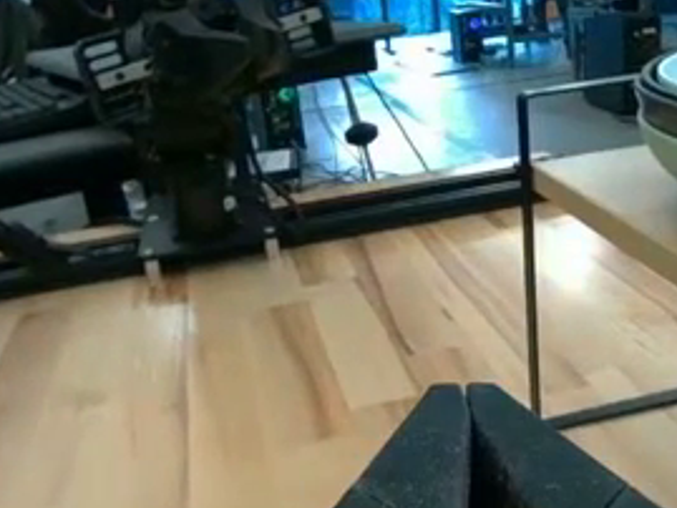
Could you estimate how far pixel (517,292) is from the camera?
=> 59.0 centimeters
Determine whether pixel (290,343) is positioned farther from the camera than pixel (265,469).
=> yes
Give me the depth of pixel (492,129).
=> 418.6 centimeters
